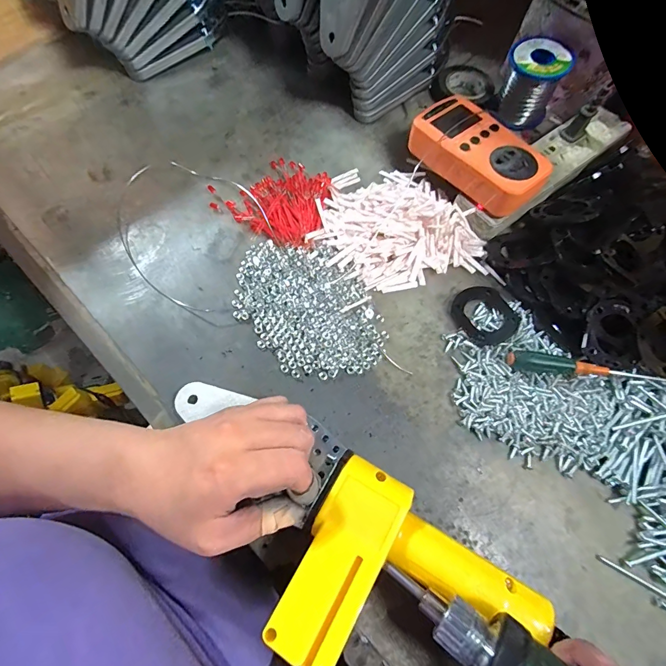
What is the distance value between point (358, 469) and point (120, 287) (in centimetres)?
26.7

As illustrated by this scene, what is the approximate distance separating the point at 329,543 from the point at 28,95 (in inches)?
22.28

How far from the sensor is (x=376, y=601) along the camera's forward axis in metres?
0.256

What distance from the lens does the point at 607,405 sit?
305mm

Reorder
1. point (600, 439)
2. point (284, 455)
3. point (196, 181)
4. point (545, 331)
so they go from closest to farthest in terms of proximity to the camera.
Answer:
1. point (284, 455)
2. point (600, 439)
3. point (545, 331)
4. point (196, 181)

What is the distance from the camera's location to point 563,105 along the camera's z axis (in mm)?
435

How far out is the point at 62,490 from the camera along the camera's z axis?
0.234 m

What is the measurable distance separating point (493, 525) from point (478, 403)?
0.091m

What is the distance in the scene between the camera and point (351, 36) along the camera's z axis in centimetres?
33.8

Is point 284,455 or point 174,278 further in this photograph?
point 174,278

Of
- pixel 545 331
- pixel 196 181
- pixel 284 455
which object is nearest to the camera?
pixel 284 455

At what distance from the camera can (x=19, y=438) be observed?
0.814 ft

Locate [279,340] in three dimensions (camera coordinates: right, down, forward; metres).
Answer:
(-0.047, 0.007, 0.325)

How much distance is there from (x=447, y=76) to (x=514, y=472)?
445mm

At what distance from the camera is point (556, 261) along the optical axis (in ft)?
1.078

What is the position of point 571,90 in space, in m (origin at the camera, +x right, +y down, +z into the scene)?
(0.271, -0.276, 0.422)

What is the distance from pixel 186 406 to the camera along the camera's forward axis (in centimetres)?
29.2

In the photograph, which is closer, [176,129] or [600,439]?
[600,439]

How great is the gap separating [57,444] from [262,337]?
161 mm

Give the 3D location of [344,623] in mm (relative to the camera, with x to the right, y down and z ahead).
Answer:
(6, 162, 207)

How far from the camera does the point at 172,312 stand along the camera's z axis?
0.334 metres

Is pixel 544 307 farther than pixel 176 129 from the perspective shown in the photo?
No

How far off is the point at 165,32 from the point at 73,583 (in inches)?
20.46
